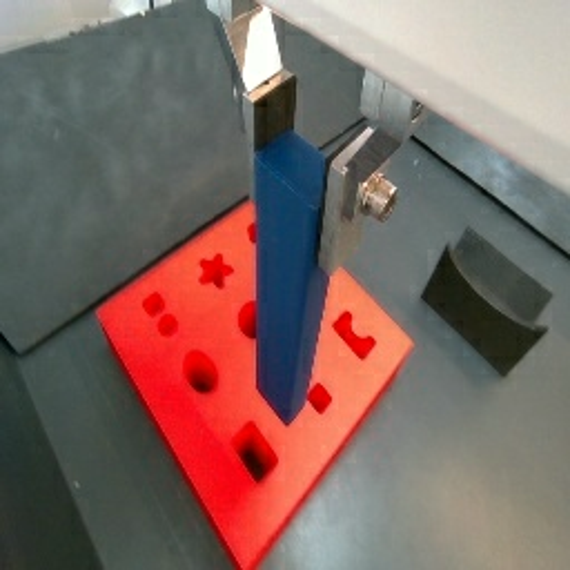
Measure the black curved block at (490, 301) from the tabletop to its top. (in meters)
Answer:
0.063
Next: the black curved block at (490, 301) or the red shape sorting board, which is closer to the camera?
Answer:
red shape sorting board
